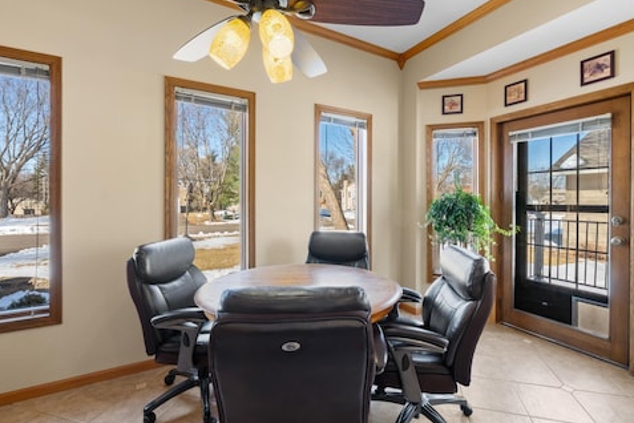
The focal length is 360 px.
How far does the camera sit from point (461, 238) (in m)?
3.31

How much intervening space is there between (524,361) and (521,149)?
1948 mm

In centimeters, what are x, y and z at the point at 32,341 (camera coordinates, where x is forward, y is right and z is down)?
(242, -183, 83)

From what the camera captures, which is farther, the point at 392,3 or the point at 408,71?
the point at 408,71

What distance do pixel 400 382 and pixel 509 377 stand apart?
55.2 inches

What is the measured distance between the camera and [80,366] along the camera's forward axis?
2558 mm

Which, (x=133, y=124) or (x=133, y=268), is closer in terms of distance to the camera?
(x=133, y=268)

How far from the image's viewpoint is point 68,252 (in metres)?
2.49

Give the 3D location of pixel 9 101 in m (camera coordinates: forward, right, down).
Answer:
(2.39, -1.97, -0.71)

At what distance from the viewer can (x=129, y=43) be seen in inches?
104

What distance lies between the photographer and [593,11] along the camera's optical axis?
7.69 ft

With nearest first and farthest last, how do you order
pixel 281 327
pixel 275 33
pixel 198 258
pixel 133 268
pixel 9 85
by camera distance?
pixel 281 327
pixel 275 33
pixel 133 268
pixel 9 85
pixel 198 258

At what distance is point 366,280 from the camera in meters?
2.22

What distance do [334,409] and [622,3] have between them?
3015mm

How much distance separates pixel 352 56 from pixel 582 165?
2.38 metres

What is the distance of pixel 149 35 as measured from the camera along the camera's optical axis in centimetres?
271

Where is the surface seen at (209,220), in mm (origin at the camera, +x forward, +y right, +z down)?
(3065, -899, 68)

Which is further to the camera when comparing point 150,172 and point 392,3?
point 150,172

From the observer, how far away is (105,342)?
264 centimetres

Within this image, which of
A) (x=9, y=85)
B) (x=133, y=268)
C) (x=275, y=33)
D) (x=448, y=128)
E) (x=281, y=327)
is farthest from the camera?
(x=448, y=128)

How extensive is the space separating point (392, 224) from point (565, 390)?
2.12 metres

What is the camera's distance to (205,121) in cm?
301

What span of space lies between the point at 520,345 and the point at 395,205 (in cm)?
180
